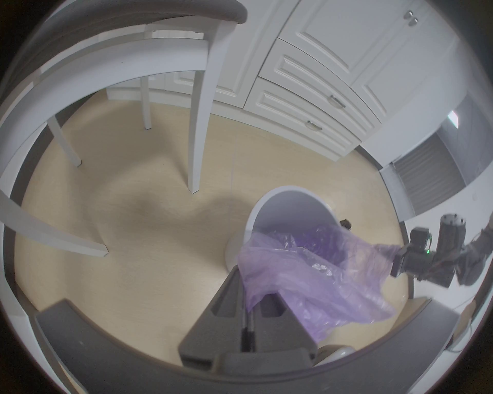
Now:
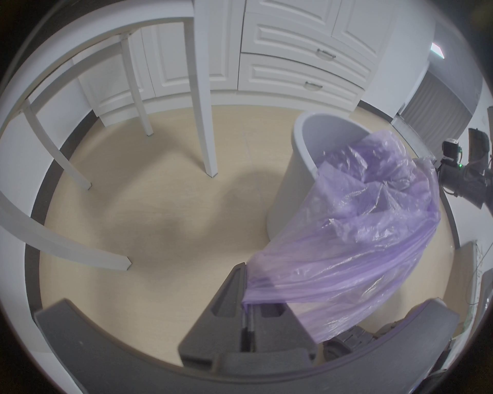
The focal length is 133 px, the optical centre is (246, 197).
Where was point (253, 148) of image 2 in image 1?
[236, 173]
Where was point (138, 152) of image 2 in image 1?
[132, 144]
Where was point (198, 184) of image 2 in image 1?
[178, 197]
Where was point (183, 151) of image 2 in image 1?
[174, 158]
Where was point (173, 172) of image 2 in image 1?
[160, 178]
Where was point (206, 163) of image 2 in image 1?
[189, 178]
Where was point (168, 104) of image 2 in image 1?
[174, 99]
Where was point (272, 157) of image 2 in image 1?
[250, 187]
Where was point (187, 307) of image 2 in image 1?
[148, 298]
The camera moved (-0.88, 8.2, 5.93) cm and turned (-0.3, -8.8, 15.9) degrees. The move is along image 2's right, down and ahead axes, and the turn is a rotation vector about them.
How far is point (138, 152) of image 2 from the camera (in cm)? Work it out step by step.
Match in image 1: (132, 144)
Lens distortion: too large to triangulate
Estimated depth ≈ 39.9 cm
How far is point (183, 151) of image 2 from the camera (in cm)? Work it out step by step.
Match in image 1: (174, 158)
Lens distortion: too large to triangulate
Estimated depth ≈ 41.4 cm
